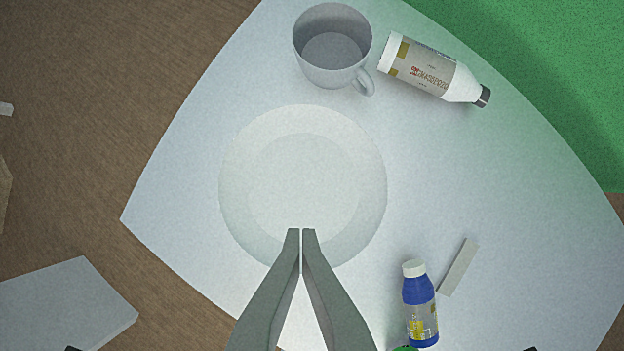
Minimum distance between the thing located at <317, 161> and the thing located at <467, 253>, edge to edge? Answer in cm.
13 centimetres
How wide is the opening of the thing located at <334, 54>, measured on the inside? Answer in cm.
9 centimetres
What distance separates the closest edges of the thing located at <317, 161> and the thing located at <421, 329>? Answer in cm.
5 centimetres
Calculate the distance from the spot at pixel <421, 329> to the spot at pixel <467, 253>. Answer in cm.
12 centimetres
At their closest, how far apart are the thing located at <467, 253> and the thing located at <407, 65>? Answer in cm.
18 centimetres
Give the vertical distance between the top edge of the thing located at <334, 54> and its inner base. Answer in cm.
7 centimetres
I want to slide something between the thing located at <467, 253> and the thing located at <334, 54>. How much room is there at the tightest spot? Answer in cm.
23 centimetres
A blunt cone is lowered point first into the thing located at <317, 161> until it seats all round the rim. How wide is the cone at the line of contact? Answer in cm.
21 centimetres
